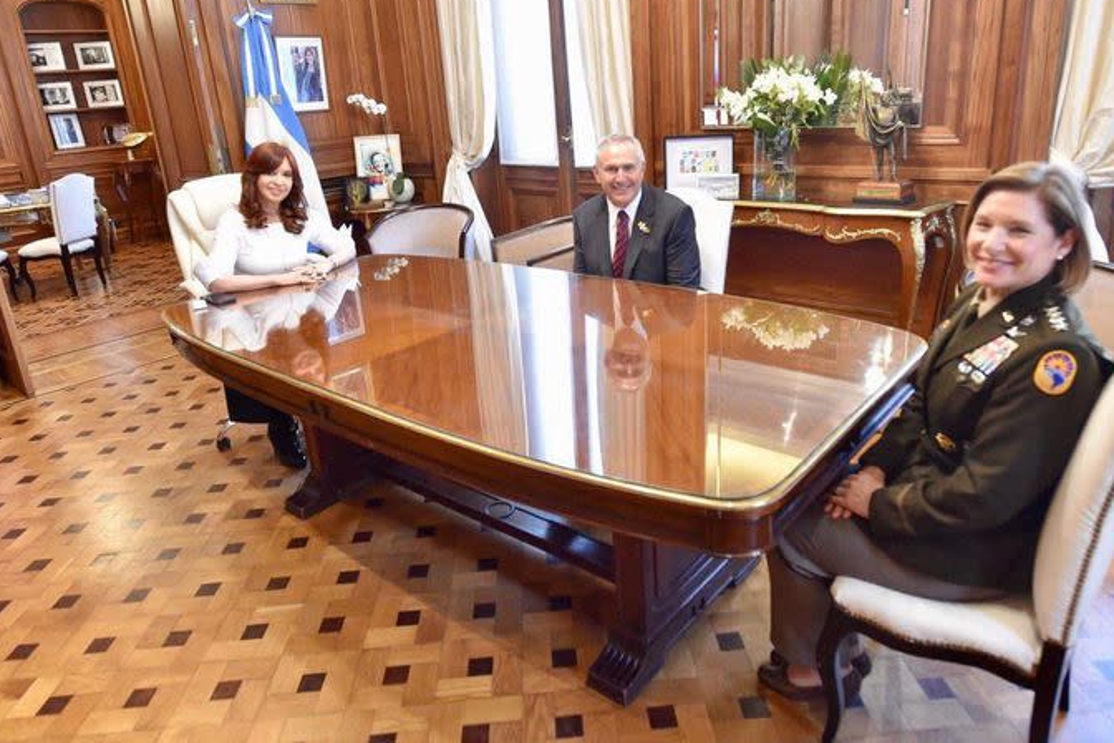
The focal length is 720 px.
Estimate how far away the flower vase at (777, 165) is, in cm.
349.8
